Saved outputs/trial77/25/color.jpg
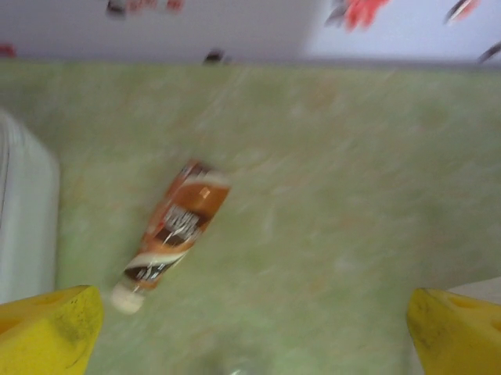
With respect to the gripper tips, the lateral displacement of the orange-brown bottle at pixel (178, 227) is 2.9 in left.
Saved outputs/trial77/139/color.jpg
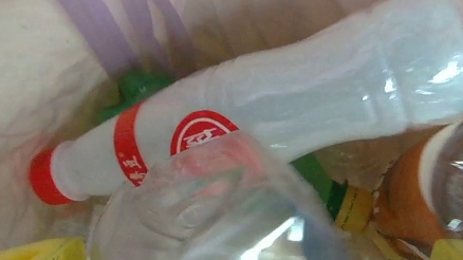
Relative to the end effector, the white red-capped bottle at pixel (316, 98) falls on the right.
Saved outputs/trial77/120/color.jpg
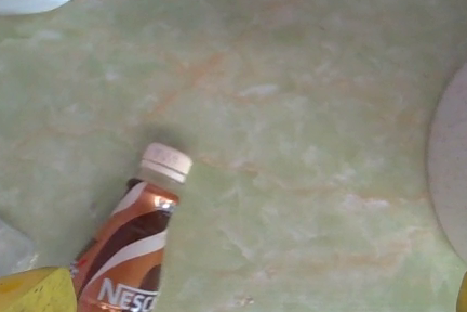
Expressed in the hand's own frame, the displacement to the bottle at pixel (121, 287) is 3.3 in left, 5.1 in down and 4.0 in forward.
